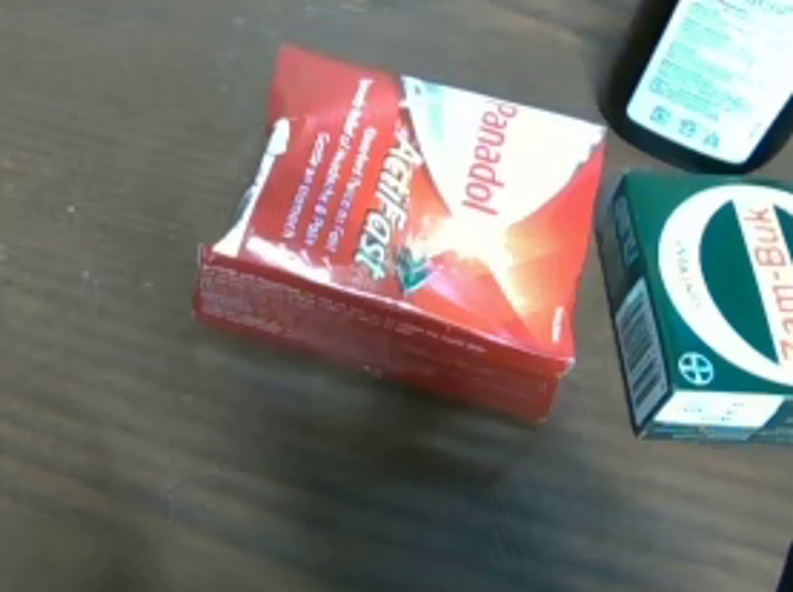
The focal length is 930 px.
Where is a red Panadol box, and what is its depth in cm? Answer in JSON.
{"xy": [399, 255], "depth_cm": 20.6}
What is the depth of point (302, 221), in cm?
20.8
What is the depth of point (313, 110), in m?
0.23
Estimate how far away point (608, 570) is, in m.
0.20
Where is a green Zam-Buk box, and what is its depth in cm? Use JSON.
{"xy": [768, 330], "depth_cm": 21.0}
